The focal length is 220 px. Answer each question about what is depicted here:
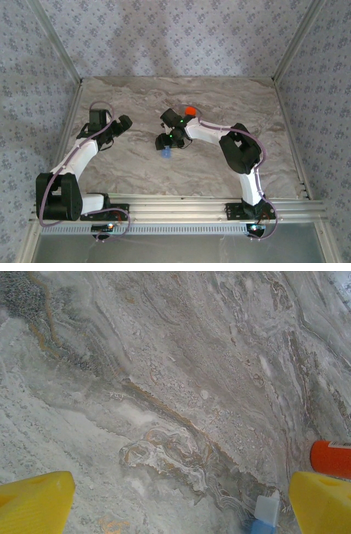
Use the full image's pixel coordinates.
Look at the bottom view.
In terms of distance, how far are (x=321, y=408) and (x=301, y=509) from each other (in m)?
0.346

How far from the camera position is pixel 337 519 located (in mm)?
66

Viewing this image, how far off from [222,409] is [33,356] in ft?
0.621

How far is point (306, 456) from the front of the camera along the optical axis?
33.4cm

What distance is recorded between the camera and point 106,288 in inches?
7.46

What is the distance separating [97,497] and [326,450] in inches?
12.79

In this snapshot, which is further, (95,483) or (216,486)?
(216,486)

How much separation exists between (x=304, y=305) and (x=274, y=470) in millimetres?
277

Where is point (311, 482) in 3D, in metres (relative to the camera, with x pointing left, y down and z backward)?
(-0.048, 0.029, -0.077)

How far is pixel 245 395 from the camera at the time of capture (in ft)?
0.891

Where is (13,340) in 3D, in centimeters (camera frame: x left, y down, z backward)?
(11.8, -4.5, -15.3)

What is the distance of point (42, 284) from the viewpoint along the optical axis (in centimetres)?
16.4

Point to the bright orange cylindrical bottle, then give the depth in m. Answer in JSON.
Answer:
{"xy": [331, 459], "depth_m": 0.312}

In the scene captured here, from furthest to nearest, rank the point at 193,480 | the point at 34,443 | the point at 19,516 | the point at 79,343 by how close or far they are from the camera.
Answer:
the point at 193,480 > the point at 79,343 > the point at 34,443 > the point at 19,516

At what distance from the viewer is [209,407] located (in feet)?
0.790

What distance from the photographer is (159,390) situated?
0.210 m

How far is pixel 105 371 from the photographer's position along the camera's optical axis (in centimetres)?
18.5

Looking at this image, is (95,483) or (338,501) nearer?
(338,501)
